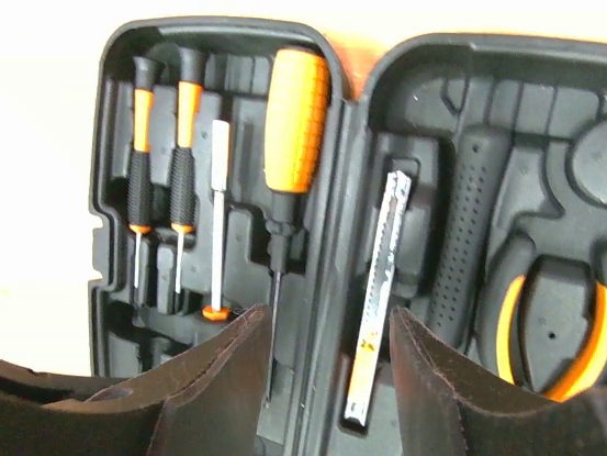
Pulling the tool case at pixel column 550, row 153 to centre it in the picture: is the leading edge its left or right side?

left

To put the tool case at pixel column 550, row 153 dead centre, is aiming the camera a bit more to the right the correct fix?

yes

